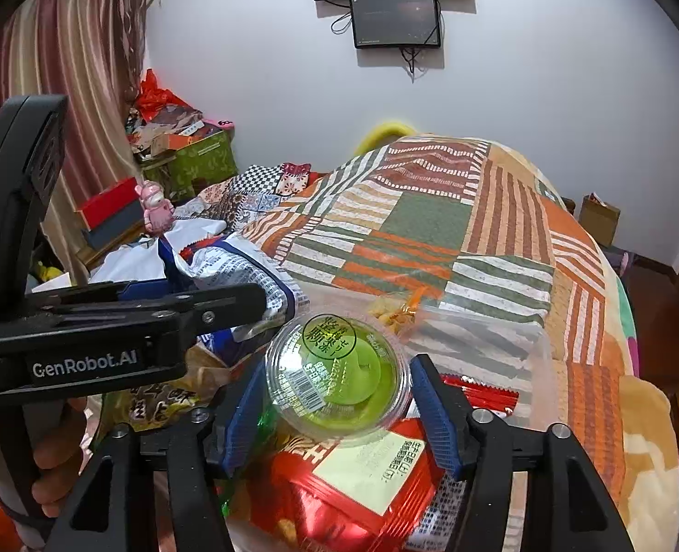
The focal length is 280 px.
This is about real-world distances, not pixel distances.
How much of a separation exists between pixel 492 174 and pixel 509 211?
0.113 metres

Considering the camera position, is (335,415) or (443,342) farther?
(443,342)

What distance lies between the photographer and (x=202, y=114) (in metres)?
1.531

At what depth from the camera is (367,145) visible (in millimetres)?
1387

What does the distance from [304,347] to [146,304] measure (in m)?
0.062

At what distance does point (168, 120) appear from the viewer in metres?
1.448

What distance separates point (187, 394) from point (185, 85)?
211.9 cm

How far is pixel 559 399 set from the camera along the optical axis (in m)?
0.164

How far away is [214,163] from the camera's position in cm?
147.7

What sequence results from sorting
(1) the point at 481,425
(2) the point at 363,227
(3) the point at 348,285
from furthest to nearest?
1. (2) the point at 363,227
2. (3) the point at 348,285
3. (1) the point at 481,425

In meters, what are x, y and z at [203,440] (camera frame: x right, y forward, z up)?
(-0.039, 0.065, -0.046)

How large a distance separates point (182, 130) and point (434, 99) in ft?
4.732

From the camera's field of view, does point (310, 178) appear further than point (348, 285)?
Yes

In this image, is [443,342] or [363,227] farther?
[363,227]

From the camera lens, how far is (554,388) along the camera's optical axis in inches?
6.89

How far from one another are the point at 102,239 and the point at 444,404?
3.959 ft

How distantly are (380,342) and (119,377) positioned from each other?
9.7 cm

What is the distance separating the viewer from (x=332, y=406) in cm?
10.0

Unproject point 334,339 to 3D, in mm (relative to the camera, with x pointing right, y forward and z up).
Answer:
(-2, 112, -25)

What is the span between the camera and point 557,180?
1.112 metres

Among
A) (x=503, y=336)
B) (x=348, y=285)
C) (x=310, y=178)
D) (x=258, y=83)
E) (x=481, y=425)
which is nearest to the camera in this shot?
(x=481, y=425)

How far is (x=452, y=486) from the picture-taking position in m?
0.080

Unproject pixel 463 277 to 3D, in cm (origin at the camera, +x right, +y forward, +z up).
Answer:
(13.7, 29.3, 0.0)
